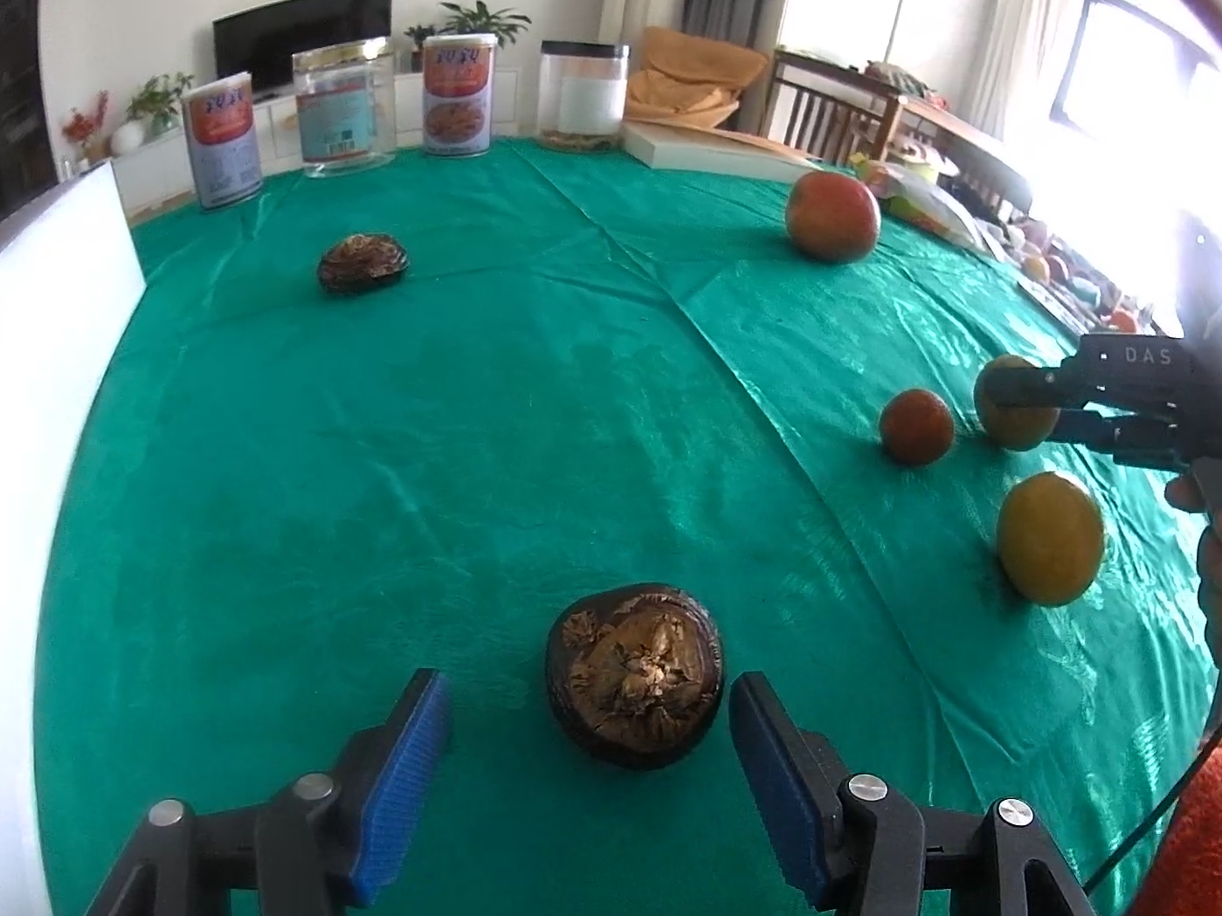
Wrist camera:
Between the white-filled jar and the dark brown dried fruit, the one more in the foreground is the dark brown dried fruit.
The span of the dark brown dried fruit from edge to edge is 38 mm.
